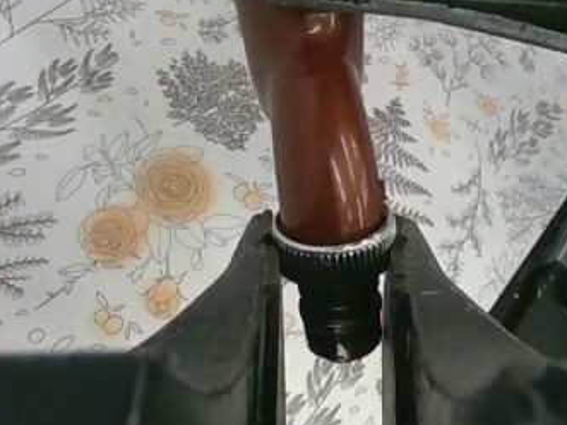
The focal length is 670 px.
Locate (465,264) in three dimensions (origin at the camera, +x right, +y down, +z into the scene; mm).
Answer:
(116, 33, 423)

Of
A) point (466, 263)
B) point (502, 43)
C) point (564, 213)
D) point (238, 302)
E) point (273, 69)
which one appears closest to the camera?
point (238, 302)

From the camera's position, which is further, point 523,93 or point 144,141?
point 523,93

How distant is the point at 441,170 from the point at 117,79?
21.3 cm

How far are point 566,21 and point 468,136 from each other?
0.36 m

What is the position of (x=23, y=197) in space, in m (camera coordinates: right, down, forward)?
(-0.117, -0.007, 0.318)

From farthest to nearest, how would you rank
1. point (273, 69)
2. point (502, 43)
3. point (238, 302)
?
point (502, 43) → point (273, 69) → point (238, 302)

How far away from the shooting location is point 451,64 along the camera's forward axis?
478mm

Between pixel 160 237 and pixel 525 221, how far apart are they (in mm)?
259

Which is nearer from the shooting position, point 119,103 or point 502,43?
point 119,103

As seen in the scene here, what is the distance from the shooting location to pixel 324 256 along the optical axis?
0.12 metres

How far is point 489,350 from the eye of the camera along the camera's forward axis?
79 mm

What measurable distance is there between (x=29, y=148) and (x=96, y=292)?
0.07 m

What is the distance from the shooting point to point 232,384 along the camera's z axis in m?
0.07

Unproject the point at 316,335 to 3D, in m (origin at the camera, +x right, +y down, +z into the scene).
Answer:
(0.007, 0.023, 0.131)

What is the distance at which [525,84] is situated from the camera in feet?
1.67

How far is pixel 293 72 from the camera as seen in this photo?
118mm

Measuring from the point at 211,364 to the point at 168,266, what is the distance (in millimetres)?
265

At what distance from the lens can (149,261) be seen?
0.33m

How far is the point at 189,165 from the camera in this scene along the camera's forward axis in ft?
1.18

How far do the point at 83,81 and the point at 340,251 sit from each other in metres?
0.26

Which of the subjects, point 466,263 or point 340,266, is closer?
point 340,266

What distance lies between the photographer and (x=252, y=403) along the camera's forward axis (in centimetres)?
8.5
